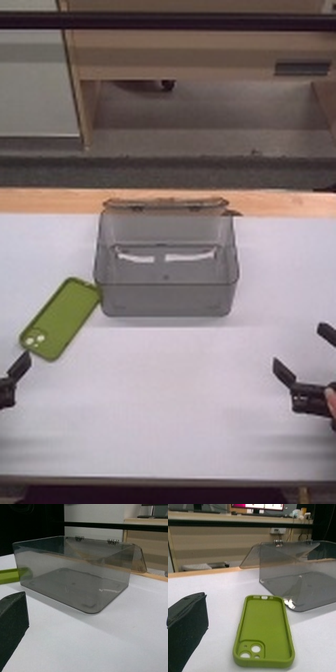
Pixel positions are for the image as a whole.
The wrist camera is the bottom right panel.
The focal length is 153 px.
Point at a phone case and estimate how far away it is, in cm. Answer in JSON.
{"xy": [263, 632], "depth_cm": 23.0}
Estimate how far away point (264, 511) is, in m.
1.841
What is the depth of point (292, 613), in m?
0.283
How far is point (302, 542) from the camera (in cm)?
42.9
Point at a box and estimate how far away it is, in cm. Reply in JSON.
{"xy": [317, 574], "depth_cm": 26.0}
